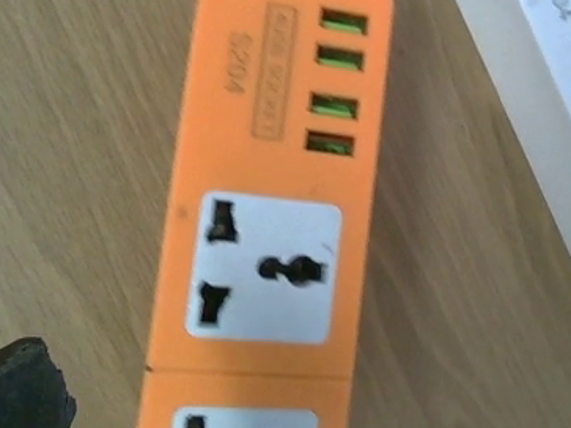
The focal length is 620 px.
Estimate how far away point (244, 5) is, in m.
0.148
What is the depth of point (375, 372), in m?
0.184
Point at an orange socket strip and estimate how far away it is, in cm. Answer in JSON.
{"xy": [263, 257], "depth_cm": 14.5}
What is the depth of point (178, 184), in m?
0.141
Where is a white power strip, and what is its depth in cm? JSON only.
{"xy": [563, 2], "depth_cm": 17.4}
